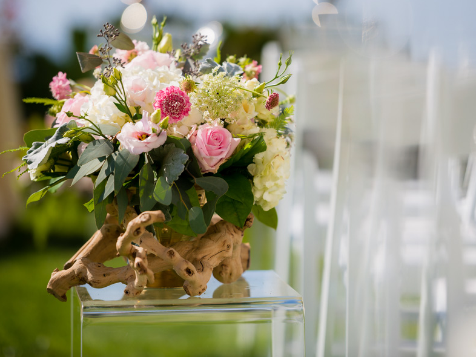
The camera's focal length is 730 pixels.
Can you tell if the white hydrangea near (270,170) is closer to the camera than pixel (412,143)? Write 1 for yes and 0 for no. 1
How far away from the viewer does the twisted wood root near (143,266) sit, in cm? Around 91.2 centimetres.
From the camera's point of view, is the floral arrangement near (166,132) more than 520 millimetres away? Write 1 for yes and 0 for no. 1
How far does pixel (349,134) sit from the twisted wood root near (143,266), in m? Around 0.450 metres.
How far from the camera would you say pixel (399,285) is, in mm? Around 1135 millimetres.
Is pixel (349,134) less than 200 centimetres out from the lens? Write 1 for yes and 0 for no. 1
